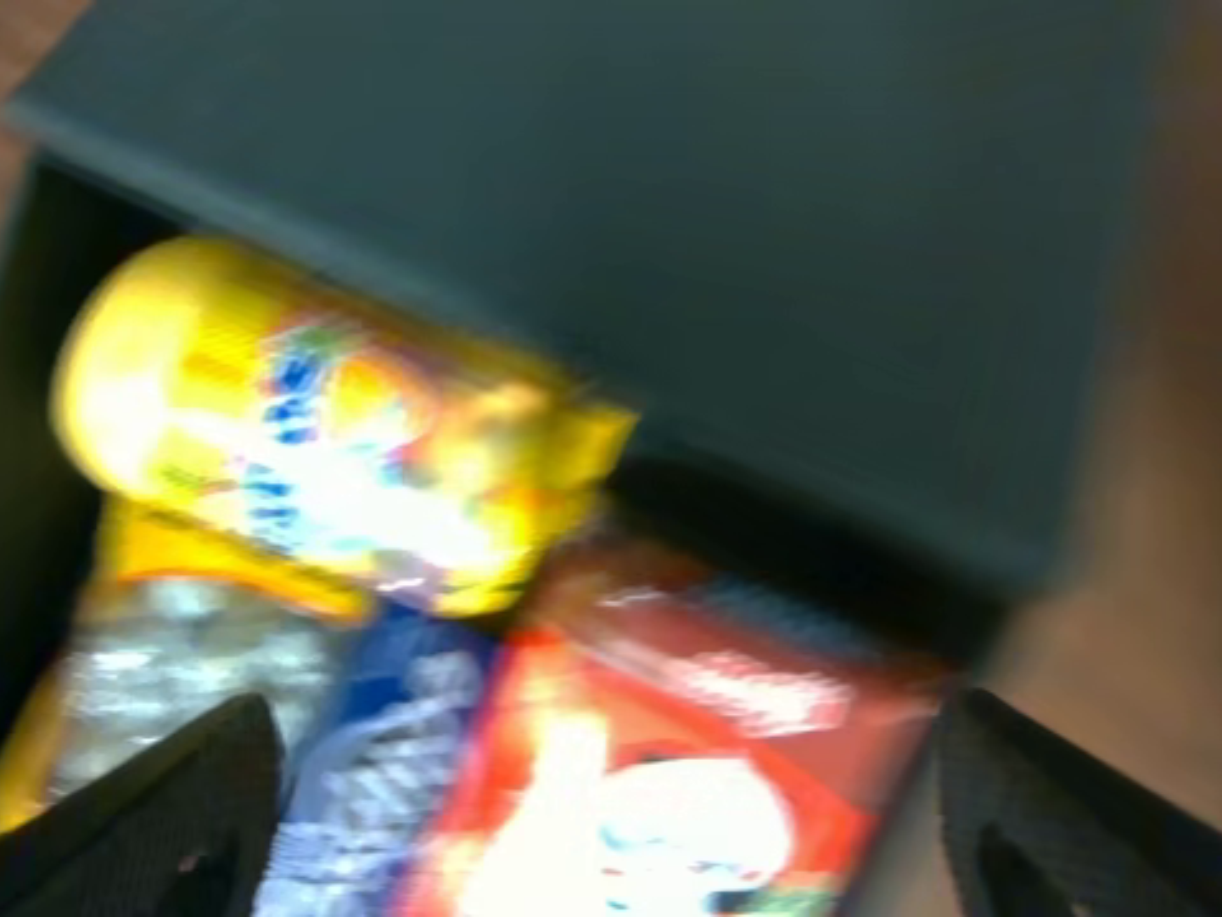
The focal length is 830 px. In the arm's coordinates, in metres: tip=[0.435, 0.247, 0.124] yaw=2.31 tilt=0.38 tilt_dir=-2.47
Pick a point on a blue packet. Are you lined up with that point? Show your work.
Blue packet: pixel (383, 750)
Where the gripper would land: (591, 636)
Error right in the picture ≈ -0.043 m
Error up in the picture ≈ -0.031 m
Picture right, in the arm's axes = (cos(yaw), sin(yaw)) = (cos(2.31), sin(2.31)) = (-0.674, 0.739)
Picture up, in the arm's axes = (-sin(yaw), cos(yaw)) = (-0.739, -0.674)
Move = error right × picture right + error up × picture up = -0.043 × (-0.674, 0.739) + (-0.031) × (-0.739, -0.674) = (0.052, -0.011) m
New position = tip + move = (0.435, 0.247) + (0.052, -0.011) = (0.487, 0.236) m
Distance to move = √(0.052² + (-0.011)²) = 0.053 m
Lined up (within 0.02 m)? 0.053 ≥ 0.02, so no
